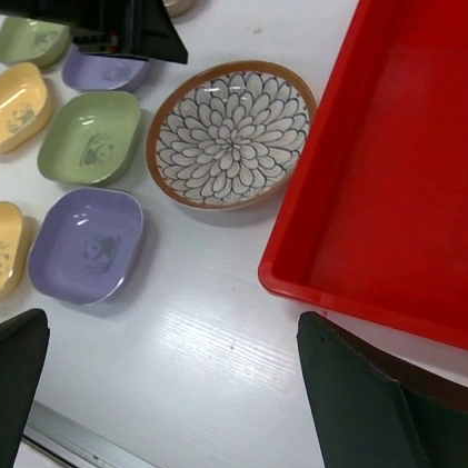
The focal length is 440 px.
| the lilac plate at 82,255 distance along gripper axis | 28.1 cm. |
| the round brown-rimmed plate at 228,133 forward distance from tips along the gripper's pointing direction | 39.1 cm. |
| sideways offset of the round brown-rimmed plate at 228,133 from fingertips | Right: 5.3 cm. |
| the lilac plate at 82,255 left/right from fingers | Left: 12.9 cm. |
